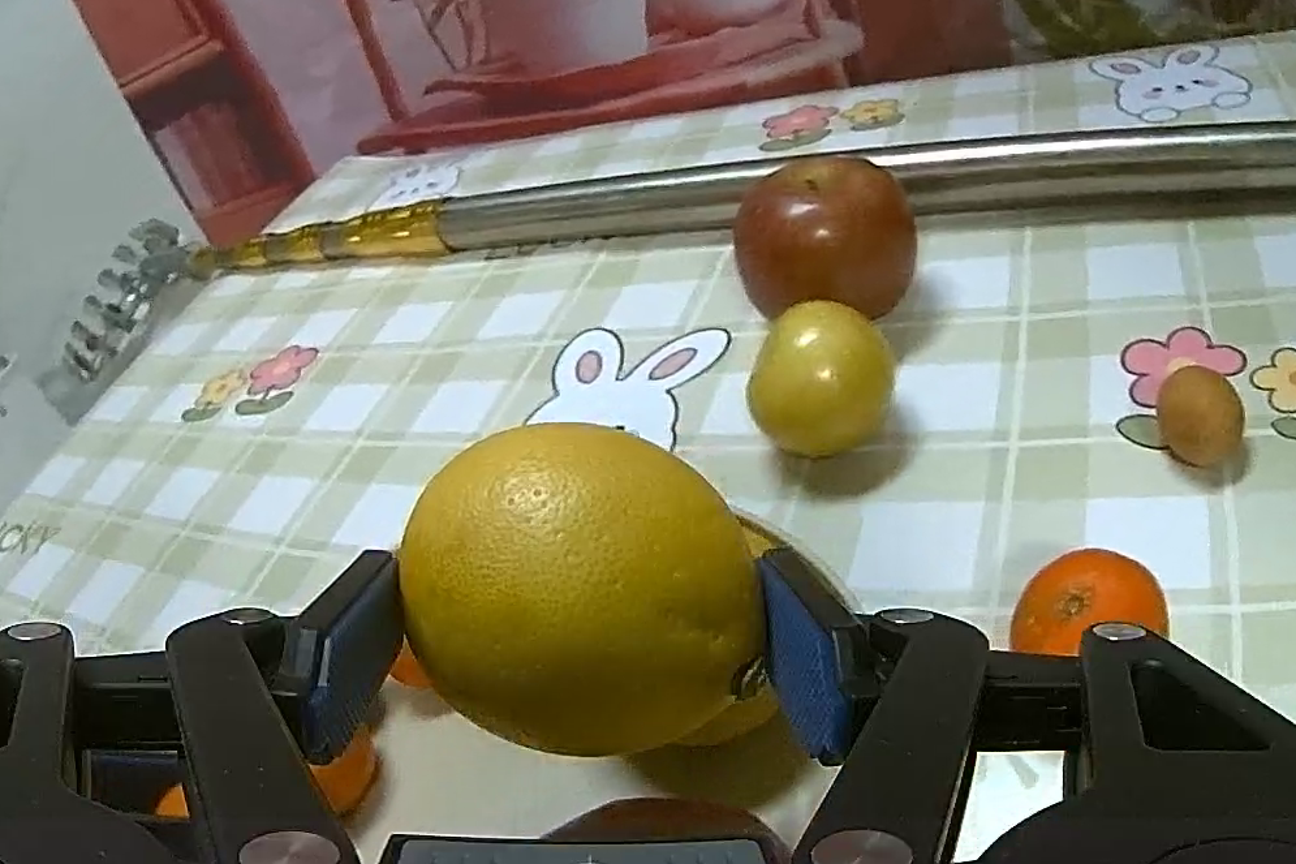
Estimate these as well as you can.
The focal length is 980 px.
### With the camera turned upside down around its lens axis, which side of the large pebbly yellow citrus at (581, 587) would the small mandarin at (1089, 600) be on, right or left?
left

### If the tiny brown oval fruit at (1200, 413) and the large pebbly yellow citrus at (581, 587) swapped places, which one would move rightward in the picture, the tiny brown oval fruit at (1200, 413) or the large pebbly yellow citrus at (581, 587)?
the large pebbly yellow citrus

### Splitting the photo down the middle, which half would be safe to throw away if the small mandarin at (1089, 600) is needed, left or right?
left

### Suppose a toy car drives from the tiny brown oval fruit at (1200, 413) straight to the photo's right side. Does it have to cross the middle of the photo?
no

